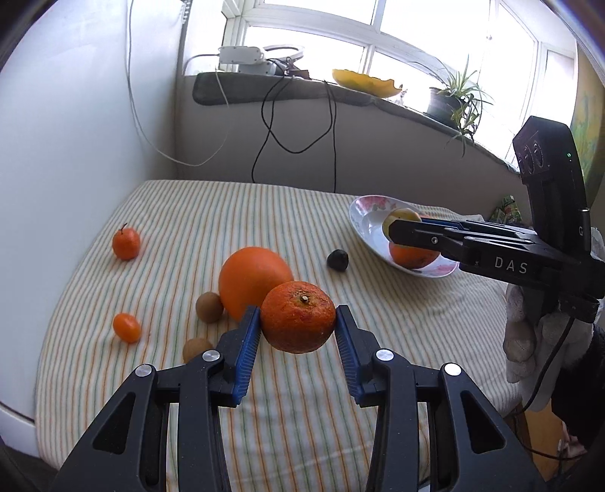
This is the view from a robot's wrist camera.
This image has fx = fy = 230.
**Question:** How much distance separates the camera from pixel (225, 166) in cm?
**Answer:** 53.5 cm

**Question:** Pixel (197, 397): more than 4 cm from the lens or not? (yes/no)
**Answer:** yes

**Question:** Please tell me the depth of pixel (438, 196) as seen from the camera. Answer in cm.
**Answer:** 66.7 cm

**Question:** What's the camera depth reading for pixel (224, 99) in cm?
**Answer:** 42.3 cm

